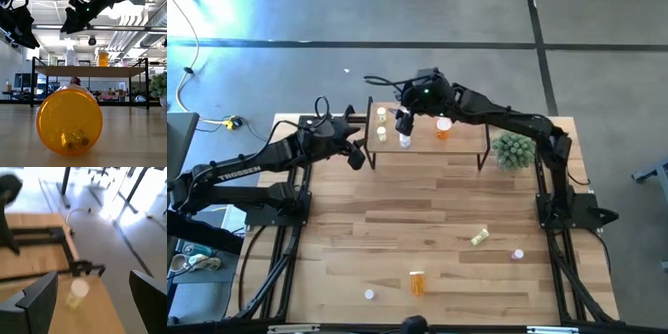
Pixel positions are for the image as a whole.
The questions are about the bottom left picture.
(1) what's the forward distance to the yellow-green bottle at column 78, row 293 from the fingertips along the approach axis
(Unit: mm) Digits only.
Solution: 83
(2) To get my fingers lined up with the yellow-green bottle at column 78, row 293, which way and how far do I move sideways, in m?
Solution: 0.016 left
